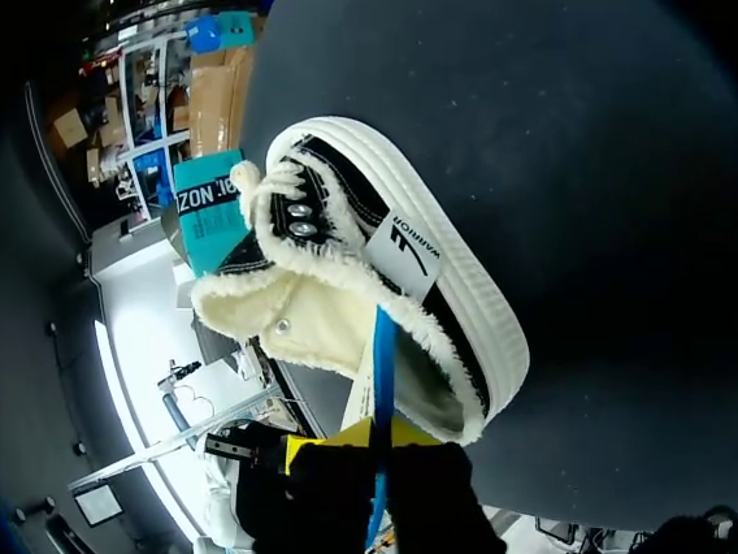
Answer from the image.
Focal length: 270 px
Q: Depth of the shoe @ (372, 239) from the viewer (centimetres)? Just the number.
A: 11.8
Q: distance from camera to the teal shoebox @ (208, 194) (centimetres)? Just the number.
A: 40.8
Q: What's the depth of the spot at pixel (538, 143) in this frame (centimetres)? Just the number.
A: 9.4
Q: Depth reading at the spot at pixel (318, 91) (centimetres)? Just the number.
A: 21.2
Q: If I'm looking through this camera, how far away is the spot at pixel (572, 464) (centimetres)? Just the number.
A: 10.6
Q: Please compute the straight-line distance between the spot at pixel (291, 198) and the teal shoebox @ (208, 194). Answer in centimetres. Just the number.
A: 38.4
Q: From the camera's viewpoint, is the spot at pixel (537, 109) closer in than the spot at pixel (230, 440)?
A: Yep.
